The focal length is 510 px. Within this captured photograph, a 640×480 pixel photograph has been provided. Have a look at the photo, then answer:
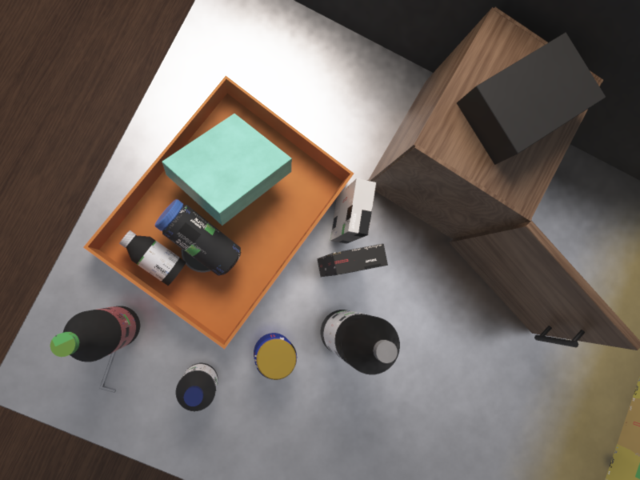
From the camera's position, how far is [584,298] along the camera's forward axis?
2.582ft

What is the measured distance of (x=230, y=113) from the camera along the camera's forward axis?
39.53 inches

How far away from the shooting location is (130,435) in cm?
92.5

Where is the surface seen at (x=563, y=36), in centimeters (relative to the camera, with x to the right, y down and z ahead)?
(35.1, -29.3, 72.9)

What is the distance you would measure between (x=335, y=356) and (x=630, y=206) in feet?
2.423

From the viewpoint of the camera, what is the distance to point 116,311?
0.838m

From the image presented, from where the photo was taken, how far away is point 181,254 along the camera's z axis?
965mm

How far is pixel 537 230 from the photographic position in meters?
0.769

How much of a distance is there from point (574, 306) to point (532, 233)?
0.164 m

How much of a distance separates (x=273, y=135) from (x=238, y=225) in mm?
194

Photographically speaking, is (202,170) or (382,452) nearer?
(202,170)

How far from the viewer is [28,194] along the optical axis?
1.803 m

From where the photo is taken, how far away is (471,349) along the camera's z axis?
104.0 cm

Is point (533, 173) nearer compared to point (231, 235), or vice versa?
point (533, 173)

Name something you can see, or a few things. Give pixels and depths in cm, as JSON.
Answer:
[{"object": "jar", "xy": [274, 356], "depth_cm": 87.9}, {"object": "bottle", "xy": [361, 340], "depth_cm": 74.0}, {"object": "box", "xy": [352, 260], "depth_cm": 83.8}]

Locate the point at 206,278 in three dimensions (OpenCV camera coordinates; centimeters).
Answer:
(-21.8, 7.4, 96.8)

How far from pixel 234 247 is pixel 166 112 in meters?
0.312

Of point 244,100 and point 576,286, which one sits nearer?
point 576,286
